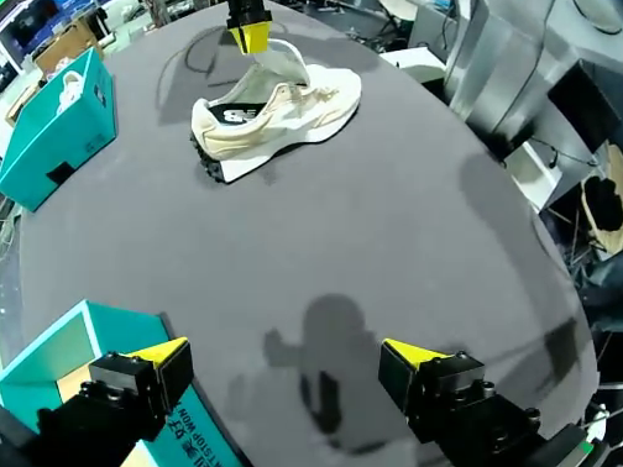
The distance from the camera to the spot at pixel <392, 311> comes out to thirty centimetres.
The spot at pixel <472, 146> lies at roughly forty centimetres from the camera.
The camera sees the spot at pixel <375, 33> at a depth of one hundred sixty-three centimetres.
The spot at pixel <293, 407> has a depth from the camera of twenty-six centimetres.
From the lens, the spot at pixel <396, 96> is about forty-four centimetres away.
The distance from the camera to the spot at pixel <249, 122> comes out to thirty centimetres.
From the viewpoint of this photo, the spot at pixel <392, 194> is thirty-six centimetres away.
